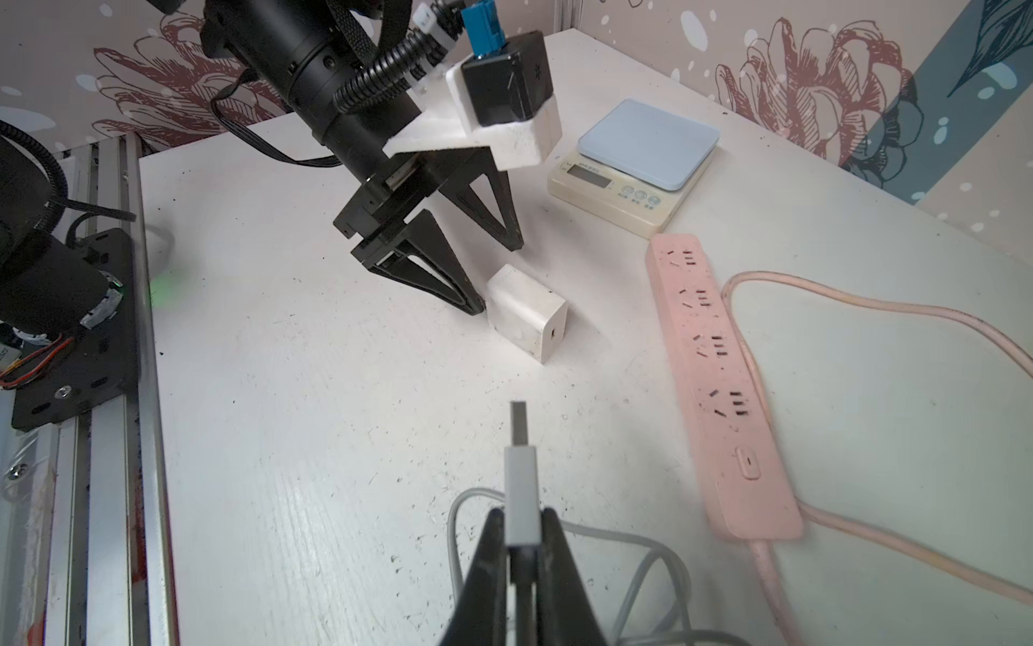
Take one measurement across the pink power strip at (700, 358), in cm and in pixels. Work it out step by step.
True span ≈ 22.7 cm
Opposite edges: (658, 234), (762, 539)
Apparent span = √((762 − 658)² + (539 − 234)²) = 322 px
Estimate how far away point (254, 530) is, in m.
0.229
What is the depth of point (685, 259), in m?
0.316
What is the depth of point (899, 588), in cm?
20.9
